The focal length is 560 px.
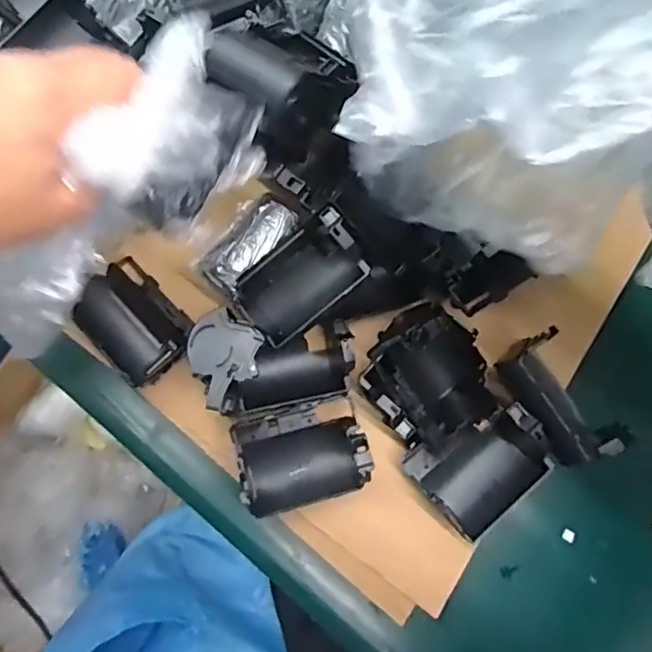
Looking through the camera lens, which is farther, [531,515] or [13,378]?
[13,378]

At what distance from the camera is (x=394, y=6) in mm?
142

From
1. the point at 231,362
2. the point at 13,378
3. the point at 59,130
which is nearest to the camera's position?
the point at 59,130

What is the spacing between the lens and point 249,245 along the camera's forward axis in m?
0.321

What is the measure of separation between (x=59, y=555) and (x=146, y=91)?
873 millimetres

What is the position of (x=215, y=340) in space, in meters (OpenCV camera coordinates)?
(-0.059, 0.005, 0.291)

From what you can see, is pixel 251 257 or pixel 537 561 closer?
pixel 251 257

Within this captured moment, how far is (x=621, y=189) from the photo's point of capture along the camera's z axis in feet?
0.672

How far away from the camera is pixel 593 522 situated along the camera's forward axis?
365mm

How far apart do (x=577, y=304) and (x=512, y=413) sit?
0.098 metres

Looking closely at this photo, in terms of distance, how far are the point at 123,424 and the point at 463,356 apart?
0.212 meters

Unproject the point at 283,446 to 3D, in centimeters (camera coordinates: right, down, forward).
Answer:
(-2.8, 6.7, 34.4)

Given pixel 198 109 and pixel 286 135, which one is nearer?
pixel 198 109

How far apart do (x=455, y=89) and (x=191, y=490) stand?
286mm

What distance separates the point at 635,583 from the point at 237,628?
0.823 feet

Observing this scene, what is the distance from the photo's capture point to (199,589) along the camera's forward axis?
1.483ft

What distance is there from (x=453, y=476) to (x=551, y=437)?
59 mm

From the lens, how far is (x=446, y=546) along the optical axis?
1.149 feet

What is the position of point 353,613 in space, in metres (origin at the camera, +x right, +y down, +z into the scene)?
(0.013, 0.158, 0.345)

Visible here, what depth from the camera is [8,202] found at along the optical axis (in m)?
0.200

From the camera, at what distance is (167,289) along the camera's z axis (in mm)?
346

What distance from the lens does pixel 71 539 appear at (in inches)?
34.97

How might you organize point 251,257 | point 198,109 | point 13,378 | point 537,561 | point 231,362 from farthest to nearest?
1. point 13,378
2. point 537,561
3. point 251,257
4. point 231,362
5. point 198,109
